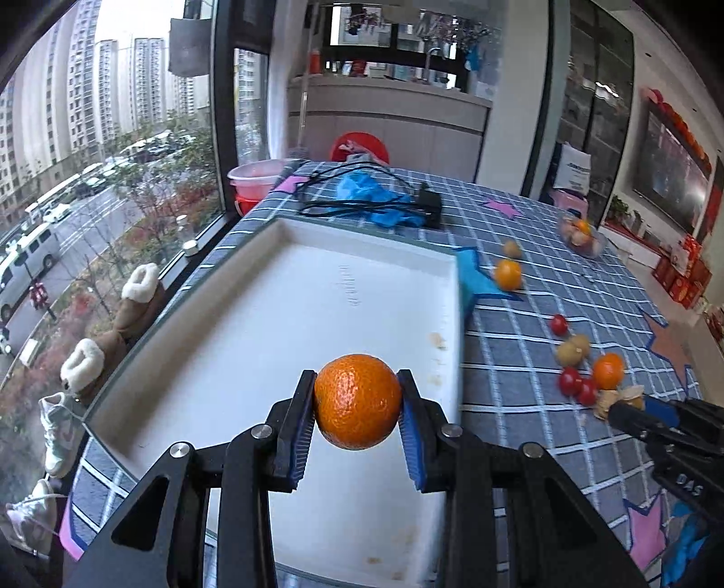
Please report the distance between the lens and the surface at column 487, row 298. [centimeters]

Approximately 27.2 centimeters

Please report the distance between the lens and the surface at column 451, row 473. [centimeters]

Approximately 6.5 centimeters

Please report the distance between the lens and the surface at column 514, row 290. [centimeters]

Approximately 28.8 centimeters

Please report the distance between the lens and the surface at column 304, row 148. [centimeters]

Approximately 137.3 centimeters

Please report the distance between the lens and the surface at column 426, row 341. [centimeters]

Approximately 22.1 centimeters

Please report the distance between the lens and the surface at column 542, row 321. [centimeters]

Approximately 25.1 centimeters

